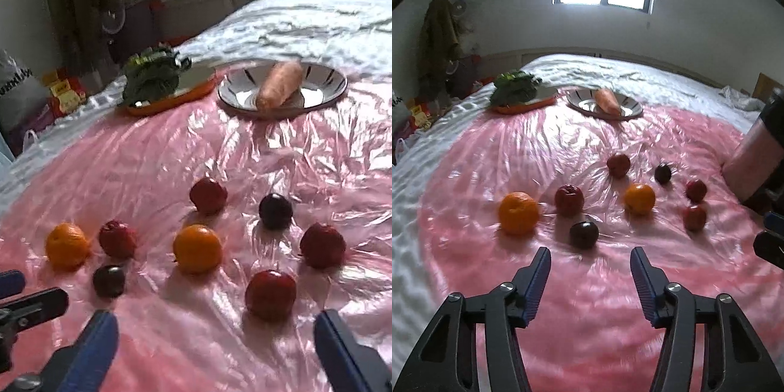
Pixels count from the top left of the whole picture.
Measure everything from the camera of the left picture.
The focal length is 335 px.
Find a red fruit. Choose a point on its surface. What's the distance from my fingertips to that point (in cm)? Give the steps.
Where the fingertips would meet: at (218, 317), depth ≈ 12.9 cm
Red fruit: at (270, 294), depth ≈ 20.5 cm
Ahead = object depth − fingertip depth = 20.5 − 12.9 = 7.6 cm
Right of the fingertips ≈ 3.3 cm
Down from the fingertips ≈ 0.7 cm
Straight-line distance = √(ahead² + right² + down²) = √(7.6² + 3.3² + 0.7²) = 8.3 cm
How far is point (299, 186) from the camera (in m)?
0.289
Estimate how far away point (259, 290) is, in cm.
20.8
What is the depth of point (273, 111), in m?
0.394
